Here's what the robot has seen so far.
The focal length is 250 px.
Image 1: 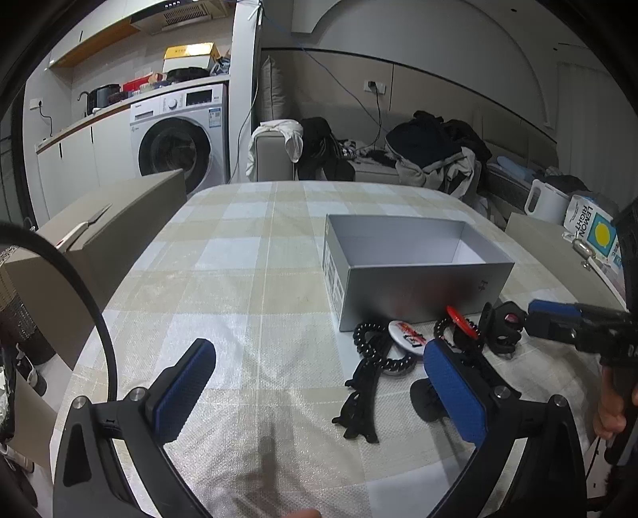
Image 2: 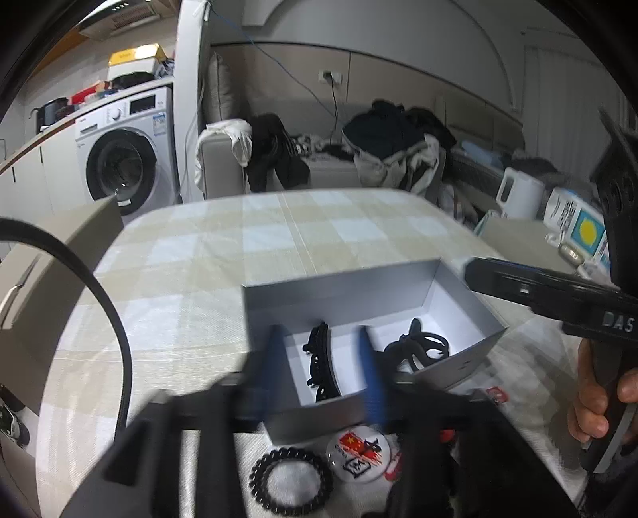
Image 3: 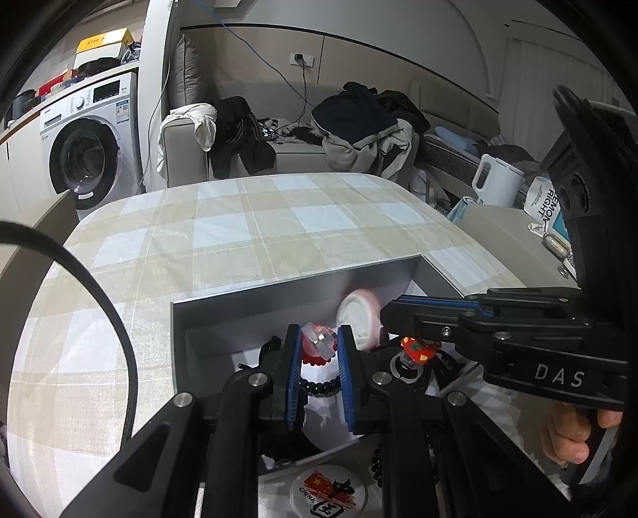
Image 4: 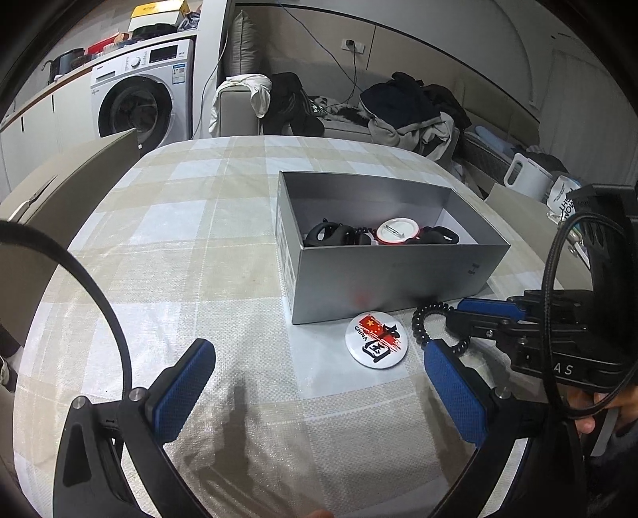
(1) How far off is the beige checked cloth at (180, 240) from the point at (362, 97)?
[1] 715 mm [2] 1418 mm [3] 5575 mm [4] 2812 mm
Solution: [2] 1418 mm
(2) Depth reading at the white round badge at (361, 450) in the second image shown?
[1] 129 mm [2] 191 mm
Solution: [1] 129 mm
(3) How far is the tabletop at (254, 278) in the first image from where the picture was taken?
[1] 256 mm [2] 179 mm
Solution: [1] 256 mm
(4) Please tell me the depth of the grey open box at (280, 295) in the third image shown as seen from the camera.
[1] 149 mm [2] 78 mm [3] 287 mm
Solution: [1] 149 mm
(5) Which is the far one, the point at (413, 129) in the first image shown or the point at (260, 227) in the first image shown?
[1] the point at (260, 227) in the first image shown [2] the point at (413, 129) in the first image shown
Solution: [2] the point at (413, 129) in the first image shown
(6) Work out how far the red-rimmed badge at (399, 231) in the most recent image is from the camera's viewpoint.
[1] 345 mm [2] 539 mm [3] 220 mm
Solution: [3] 220 mm
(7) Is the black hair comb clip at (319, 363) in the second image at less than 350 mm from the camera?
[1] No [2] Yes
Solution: [2] Yes
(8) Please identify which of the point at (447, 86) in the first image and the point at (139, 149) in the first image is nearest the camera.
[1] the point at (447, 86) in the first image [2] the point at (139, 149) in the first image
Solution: [2] the point at (139, 149) in the first image
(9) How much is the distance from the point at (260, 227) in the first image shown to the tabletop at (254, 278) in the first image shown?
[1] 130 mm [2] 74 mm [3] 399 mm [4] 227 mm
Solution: [1] 130 mm
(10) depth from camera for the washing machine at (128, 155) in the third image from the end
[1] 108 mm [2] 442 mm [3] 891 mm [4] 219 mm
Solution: [3] 891 mm
